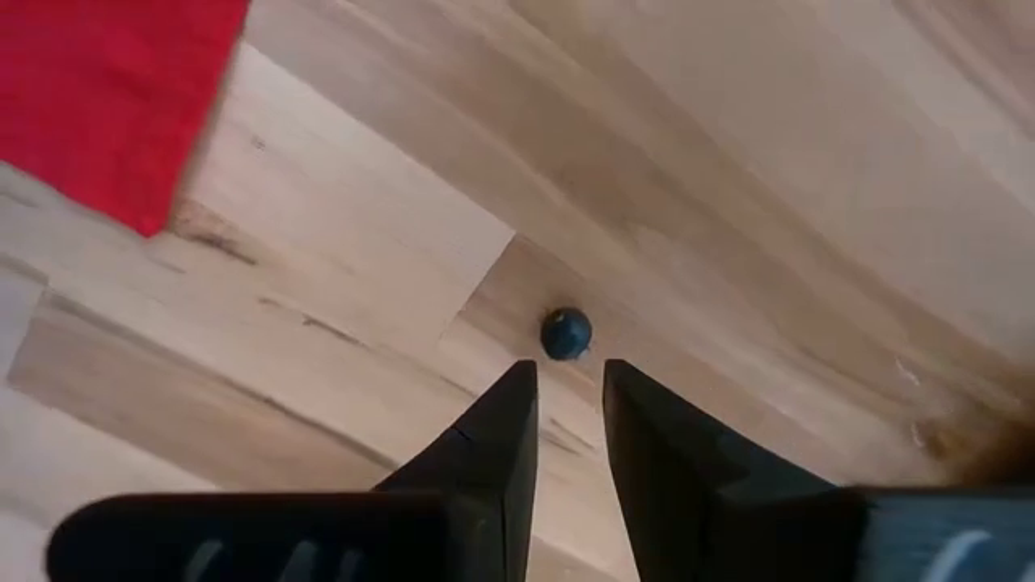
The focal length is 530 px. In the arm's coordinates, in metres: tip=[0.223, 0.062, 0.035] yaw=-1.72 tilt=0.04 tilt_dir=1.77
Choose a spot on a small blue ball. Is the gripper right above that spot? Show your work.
Small blue ball: at (565, 333)
Going straight down, the gripper lands at: (570, 293)
Gap right in the picture ≈ -0.001 m
Gap up in the picture ≈ -0.008 m
Picture right, in the arm's axes = (cos(yaw), sin(yaw)) = (cos(-1.72), sin(-1.72)) = (-0.149, -0.989)
Picture up, in the arm's axes = (-sin(yaw), cos(yaw)) = (0.989, -0.149)
Move = gap right × picture right + gap up × picture up = -0.001 × (-0.149, -0.989) + (-0.008) × (0.989, -0.149) = (-0.008, 0.002) m
Target = tip + move = (0.223, 0.062) + (-0.008, 0.002) = (0.215, 0.064) m
Length of the move = √((-0.008)² + 0.002²) = 0.008 m
Lined up (within 0.02 m)? 0.008 < 0.02, so yes
